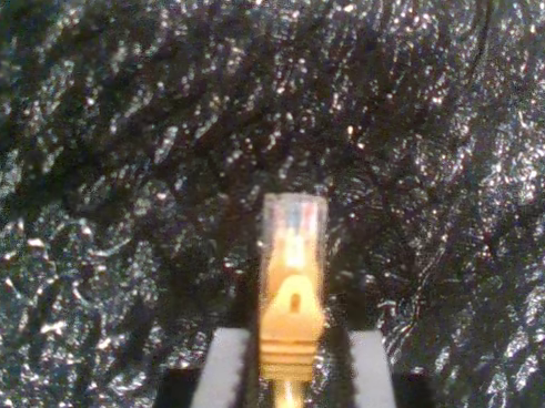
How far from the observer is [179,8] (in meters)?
0.11

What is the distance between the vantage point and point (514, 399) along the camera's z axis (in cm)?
15.8

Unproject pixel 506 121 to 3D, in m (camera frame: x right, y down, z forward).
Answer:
(0.045, -0.016, 0.128)

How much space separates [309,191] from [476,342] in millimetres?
56

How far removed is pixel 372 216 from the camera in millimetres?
130

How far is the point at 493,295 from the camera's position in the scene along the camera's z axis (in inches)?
5.71

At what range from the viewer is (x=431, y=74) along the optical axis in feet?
0.40

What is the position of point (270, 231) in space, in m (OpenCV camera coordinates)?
(0.000, 0.005, 0.121)

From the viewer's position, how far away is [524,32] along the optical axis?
12.1 centimetres

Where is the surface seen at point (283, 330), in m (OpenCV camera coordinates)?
(0.002, 0.022, 0.117)

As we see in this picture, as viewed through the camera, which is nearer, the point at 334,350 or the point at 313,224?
the point at 313,224

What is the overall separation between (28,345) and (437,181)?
0.08 meters

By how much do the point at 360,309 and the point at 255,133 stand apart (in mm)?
45

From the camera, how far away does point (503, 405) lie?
0.517 ft

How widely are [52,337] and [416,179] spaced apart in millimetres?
75

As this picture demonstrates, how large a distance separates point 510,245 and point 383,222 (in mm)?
30

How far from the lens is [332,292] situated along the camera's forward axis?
135mm

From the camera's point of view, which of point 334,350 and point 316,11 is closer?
point 316,11

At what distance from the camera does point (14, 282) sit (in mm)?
124

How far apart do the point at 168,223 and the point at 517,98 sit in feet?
0.23

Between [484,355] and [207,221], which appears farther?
[484,355]
